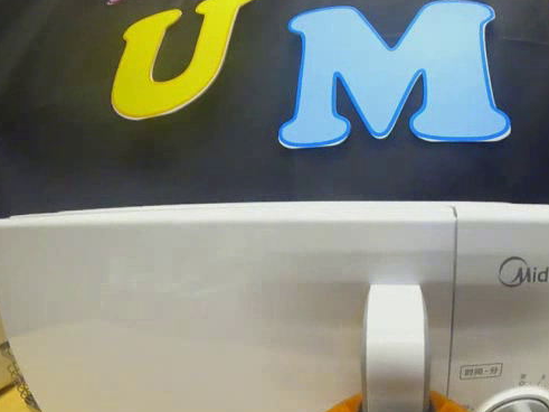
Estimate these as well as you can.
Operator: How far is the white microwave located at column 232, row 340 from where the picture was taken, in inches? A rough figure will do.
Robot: The camera is 6 in from the white microwave located at column 232, row 340.
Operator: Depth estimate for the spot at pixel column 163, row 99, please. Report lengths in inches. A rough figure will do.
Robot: Roughly 25 in from the viewpoint.
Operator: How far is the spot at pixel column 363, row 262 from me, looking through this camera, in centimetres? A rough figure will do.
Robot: I'd say 13 cm.
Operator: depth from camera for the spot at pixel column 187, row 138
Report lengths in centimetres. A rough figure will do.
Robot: Its depth is about 60 cm.
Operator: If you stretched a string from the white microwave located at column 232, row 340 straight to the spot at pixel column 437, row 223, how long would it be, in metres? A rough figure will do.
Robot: Just about 0.10 m.
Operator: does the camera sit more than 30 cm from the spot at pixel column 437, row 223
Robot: nope
